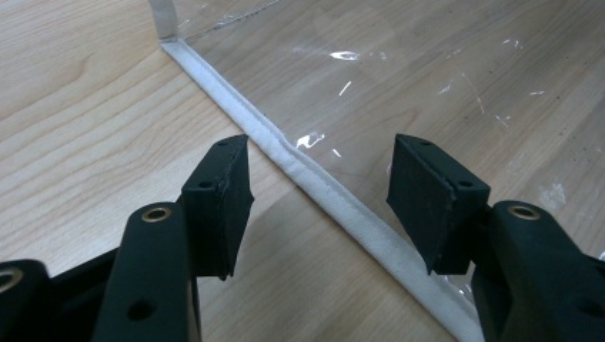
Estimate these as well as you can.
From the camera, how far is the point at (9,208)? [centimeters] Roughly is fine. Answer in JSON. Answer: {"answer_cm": 11}
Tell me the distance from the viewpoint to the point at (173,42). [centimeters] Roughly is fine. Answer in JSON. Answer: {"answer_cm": 16}
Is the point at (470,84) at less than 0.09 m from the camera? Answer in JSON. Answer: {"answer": false}
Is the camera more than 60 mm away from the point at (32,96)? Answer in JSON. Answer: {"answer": true}
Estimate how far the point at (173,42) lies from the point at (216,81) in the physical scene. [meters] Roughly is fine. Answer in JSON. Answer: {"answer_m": 0.04}
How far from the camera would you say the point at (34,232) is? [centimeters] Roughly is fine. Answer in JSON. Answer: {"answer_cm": 11}
